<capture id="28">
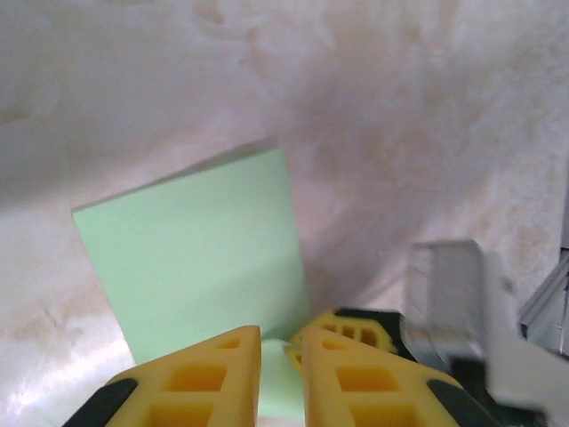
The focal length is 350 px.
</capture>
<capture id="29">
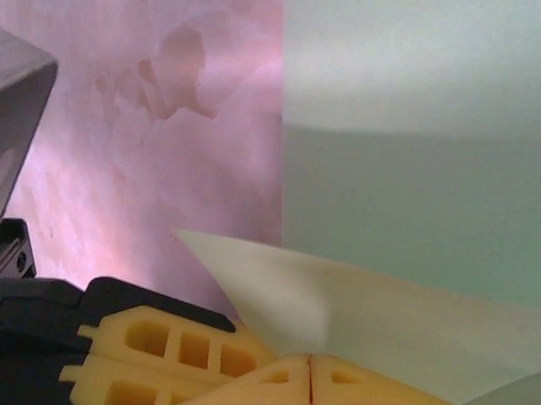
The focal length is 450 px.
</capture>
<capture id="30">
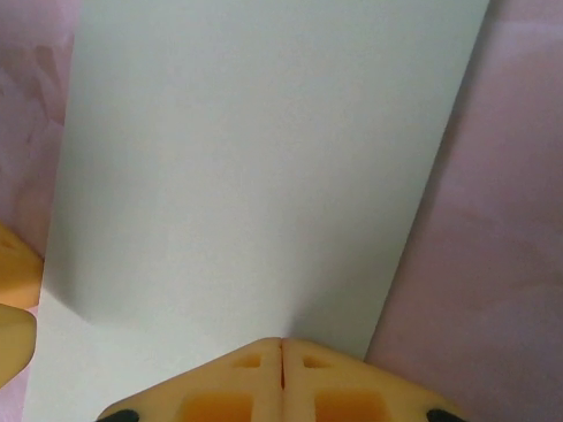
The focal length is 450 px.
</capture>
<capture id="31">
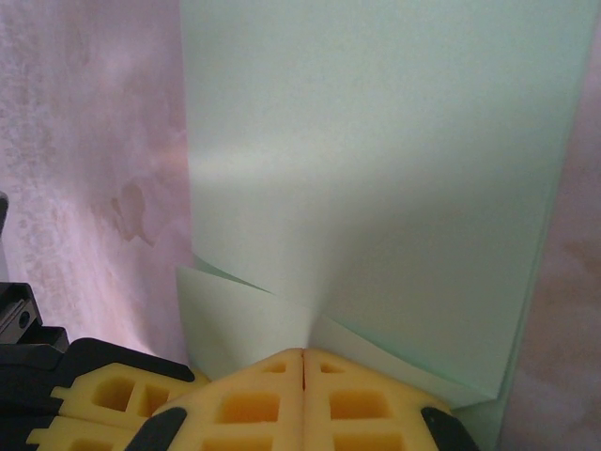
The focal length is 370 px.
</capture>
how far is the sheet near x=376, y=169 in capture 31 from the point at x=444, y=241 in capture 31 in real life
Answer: 1.9cm
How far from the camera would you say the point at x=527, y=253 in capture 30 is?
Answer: 6.8cm
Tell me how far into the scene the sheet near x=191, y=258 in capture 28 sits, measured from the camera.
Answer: 16.2cm
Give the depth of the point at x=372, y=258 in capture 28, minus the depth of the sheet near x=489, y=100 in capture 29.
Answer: 17.4cm
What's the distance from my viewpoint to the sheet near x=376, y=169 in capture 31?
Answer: 7.1cm
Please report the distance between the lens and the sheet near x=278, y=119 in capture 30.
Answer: 8.7cm
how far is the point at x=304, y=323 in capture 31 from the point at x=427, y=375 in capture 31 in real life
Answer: 3.3cm
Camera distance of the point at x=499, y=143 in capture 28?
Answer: 34.6cm
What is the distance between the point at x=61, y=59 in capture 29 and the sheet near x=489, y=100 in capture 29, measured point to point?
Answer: 19.4cm
